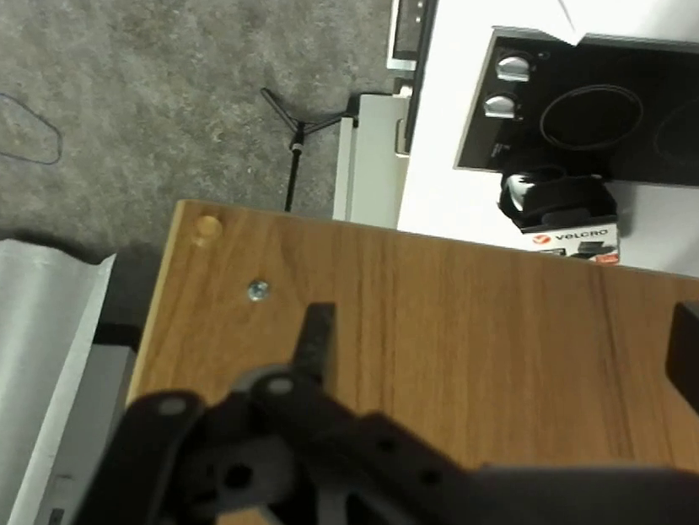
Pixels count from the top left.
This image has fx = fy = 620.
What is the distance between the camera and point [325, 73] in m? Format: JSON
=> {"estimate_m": 1.93}
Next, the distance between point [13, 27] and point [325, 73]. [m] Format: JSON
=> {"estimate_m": 0.93}
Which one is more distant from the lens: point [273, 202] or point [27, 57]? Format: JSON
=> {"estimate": "point [273, 202]"}
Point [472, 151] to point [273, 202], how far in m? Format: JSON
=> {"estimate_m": 1.59}
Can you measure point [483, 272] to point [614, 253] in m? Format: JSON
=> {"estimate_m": 0.87}
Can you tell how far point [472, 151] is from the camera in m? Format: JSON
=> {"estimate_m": 0.96}
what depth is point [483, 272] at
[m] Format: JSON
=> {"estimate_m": 0.27}
